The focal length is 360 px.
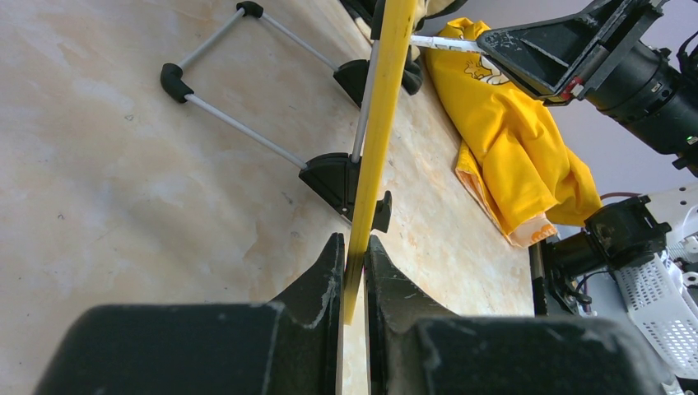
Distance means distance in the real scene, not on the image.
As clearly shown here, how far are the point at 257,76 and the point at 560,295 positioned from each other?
49.5cm

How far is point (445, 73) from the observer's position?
0.556 meters

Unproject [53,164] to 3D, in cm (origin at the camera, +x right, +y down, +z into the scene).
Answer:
(-12.5, -1.4, 14.6)

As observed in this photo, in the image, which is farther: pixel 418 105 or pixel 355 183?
pixel 418 105

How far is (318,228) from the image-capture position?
240 mm

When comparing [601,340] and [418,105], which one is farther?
[418,105]

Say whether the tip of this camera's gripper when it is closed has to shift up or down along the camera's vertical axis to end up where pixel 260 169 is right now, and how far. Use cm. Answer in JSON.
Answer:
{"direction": "up", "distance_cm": 3.7}

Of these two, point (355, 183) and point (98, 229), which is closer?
point (98, 229)

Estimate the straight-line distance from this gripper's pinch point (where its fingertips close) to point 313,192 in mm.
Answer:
111

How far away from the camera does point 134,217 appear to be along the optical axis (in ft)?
0.522

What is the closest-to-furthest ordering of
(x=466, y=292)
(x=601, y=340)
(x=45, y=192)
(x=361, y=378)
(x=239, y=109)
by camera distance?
(x=601, y=340)
(x=45, y=192)
(x=361, y=378)
(x=239, y=109)
(x=466, y=292)

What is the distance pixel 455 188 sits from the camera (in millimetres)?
451

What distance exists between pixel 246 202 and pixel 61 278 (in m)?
0.094

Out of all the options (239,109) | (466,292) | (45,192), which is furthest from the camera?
(466,292)

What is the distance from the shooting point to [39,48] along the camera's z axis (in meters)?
0.165

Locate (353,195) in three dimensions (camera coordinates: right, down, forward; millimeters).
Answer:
(-1, -1, 233)

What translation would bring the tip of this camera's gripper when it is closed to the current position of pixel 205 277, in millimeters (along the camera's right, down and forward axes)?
(-71, 19, 19)

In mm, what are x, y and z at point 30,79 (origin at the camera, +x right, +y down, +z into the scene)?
(-144, -52, 156)

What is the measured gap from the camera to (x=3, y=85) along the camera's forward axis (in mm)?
148

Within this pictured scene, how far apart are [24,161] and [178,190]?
59 mm

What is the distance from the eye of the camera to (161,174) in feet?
0.583

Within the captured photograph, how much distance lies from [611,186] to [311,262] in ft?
2.776

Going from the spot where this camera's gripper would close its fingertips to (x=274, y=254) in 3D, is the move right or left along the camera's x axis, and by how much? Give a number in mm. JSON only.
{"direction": "left", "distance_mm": 46}

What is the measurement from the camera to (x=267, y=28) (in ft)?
1.040

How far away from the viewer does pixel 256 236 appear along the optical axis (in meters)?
0.201

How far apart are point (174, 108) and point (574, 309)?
0.568 m

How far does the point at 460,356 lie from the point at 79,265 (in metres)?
0.156
